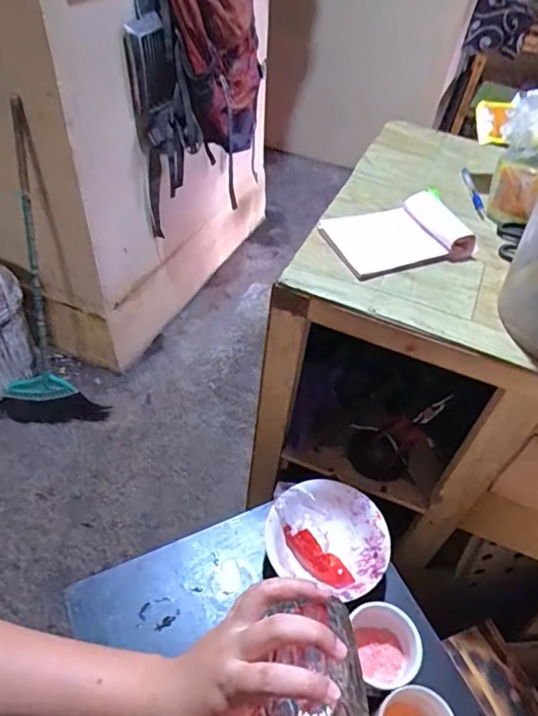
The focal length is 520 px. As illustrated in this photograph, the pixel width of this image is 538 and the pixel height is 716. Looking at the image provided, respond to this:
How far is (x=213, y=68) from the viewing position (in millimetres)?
1412

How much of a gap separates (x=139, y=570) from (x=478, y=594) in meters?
0.634

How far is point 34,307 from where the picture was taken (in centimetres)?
153.5

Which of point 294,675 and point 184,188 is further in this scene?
point 184,188

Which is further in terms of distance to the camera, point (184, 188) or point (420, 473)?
point (184, 188)

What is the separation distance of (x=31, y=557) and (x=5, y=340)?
0.585 m

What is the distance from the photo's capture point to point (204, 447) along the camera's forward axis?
156.1 centimetres

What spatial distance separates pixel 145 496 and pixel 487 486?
1.019m

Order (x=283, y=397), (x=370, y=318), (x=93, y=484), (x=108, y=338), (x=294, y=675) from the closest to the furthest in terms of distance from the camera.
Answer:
(x=294, y=675)
(x=370, y=318)
(x=283, y=397)
(x=93, y=484)
(x=108, y=338)

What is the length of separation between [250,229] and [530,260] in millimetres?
1816

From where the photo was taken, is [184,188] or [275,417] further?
[184,188]

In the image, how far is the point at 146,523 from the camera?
1.387 m

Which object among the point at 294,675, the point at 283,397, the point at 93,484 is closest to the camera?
the point at 294,675

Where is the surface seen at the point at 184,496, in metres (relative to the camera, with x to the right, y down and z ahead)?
(-0.234, 0.383, 1.440)

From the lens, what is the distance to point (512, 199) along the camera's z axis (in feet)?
2.262

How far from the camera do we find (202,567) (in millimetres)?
668

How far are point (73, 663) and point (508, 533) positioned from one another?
613 mm

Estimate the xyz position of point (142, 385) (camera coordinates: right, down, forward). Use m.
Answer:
(-0.408, 0.091, 1.691)

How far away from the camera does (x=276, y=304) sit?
61.8cm

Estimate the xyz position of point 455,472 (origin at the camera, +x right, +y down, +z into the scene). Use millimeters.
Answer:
(252, 155, 695)

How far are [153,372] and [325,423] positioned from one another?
101.5cm

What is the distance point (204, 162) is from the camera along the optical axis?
5.222 ft

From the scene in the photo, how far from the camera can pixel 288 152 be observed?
9.013 ft
